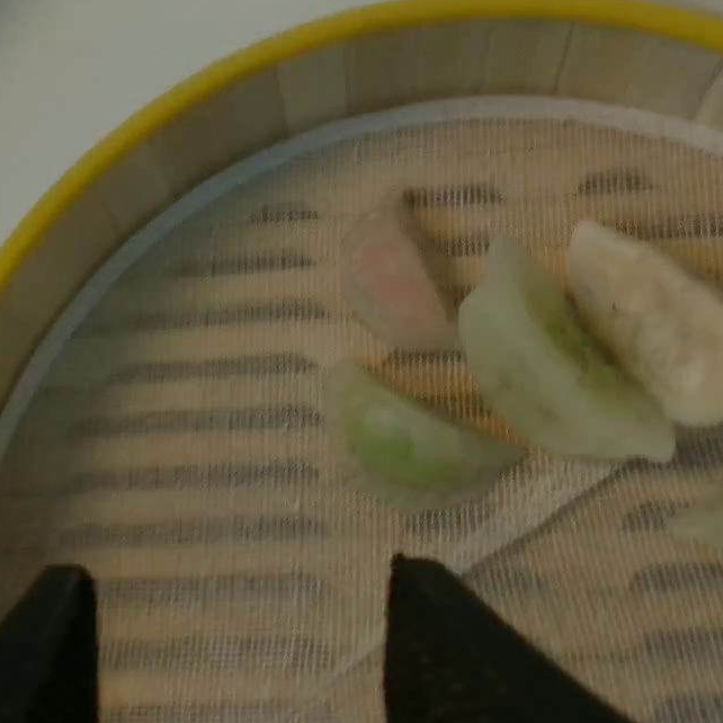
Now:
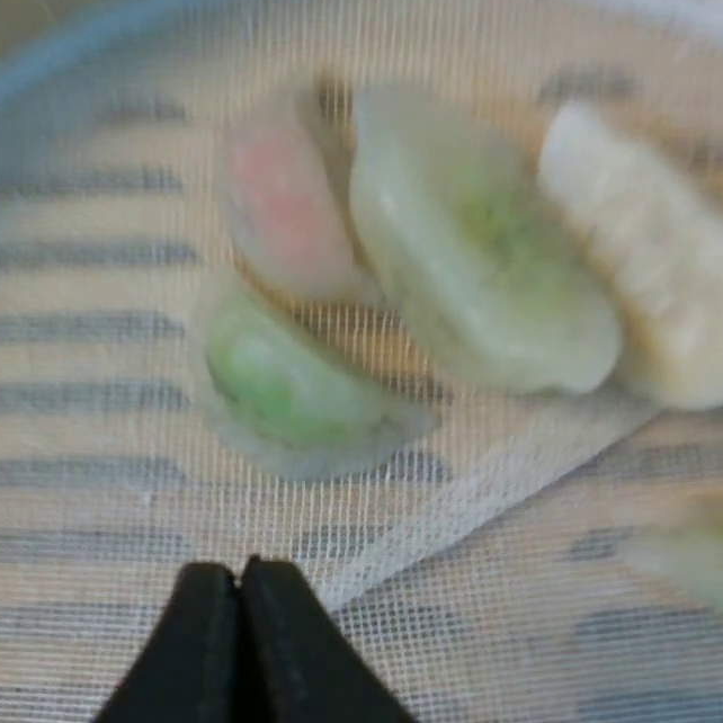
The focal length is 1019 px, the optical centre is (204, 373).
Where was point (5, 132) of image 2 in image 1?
[186, 233]
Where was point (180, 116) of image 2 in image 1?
[311, 217]
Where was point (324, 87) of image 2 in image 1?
[421, 192]
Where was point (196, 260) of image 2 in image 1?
[325, 317]
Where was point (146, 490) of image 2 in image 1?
[296, 499]
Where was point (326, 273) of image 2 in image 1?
[425, 330]
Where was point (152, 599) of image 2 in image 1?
[308, 579]
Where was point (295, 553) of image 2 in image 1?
[416, 540]
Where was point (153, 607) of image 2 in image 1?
[309, 585]
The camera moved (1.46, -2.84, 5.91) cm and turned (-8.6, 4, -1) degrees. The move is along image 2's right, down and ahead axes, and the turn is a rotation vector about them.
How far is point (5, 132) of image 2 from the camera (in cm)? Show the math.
Match in image 1: (186, 233)
Lens distortion: small
Corrected for the turn = (186, 233) rotated by (8.6, -4, 1) degrees = (117, 71)
Disparity in x = 117 − 5 = 112 px
Pixels from centre = 117 − 204 = -87 px
Depth = (focal length × move right − pixels from centre × move ahead) ÷ disparity = (1019 × 1.46 − (-87) × 5.91) ÷ 112 = (1487.74 − (-514.17)) ÷ 112 = 2001.91 ÷ 112 = 17.9 cm
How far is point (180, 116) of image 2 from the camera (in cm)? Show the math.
Match in image 1: (311, 217)
Lens distortion: small
Corrected for the turn = (311, 217) rotated by (8.6, -4, 1) degrees = (246, 58)
Disparity in x = 246 − 180 = 66 px
Pixels from centre = 246 − 204 = 42 px
Depth = (focal length × move right − pixels from centre × move ahead) ÷ disparity = (1019 × 1.46 − 42 × 5.91) ÷ 66 = (1487.74 − 248.22) ÷ 66 = 1239.52 ÷ 66 = 18.8 cm
